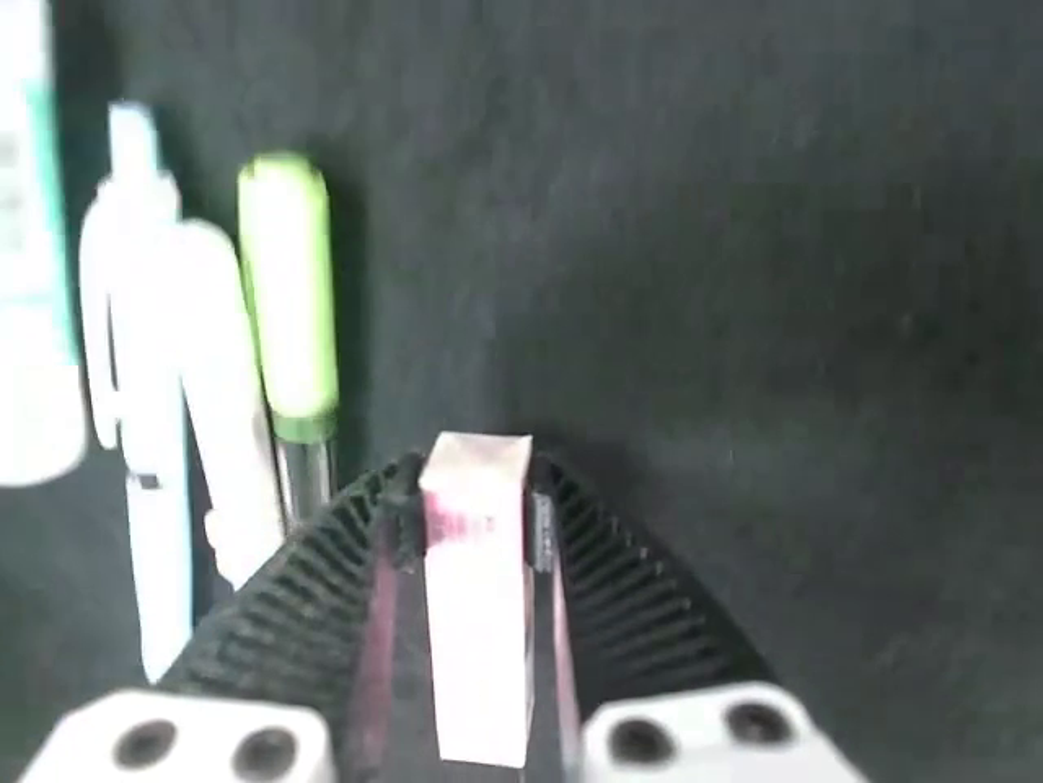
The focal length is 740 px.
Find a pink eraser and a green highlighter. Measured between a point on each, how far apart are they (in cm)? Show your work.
Pink eraser: at (473, 480), depth ≈ 12.5 cm
Green highlighter: at (284, 203), depth ≈ 11.6 cm
Difference in the image plane ≈ 5.3 cm
Depth difference = 12.5 - 11.6 = 0.9 cm
Straight-line distance = sqrt(difference in the image plane^2 + depth difference^2) = sqrt(5.3^2 + 0.9^2) = 5.4 cm
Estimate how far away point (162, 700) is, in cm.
7.7
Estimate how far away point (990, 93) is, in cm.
10.6
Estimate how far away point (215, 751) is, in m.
0.071
